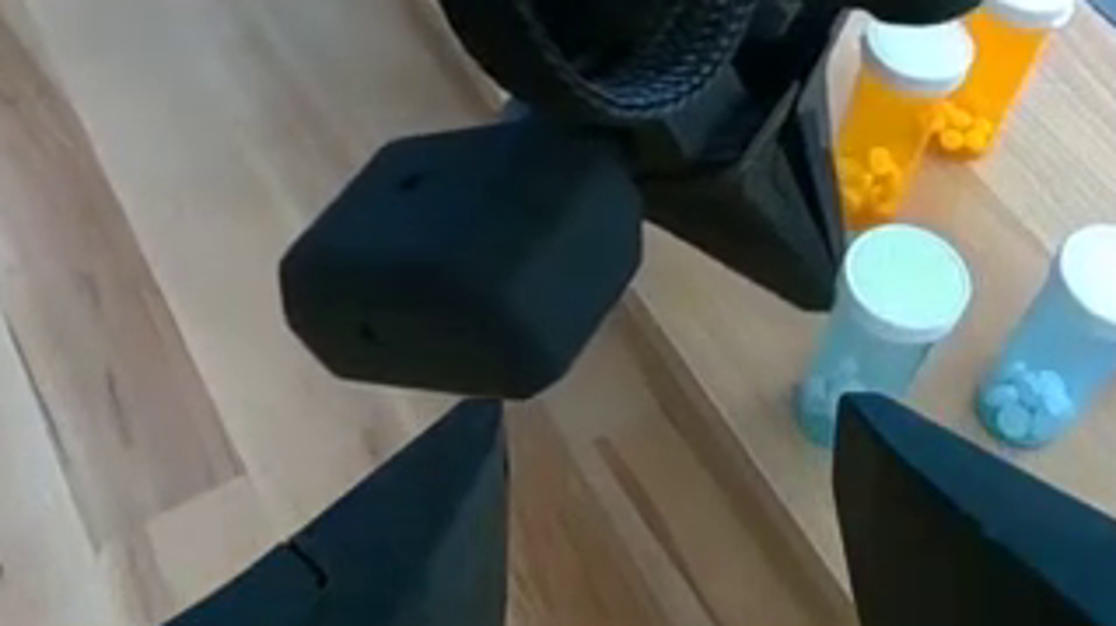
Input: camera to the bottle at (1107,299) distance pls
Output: 236 mm
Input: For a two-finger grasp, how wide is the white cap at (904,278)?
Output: 27 mm
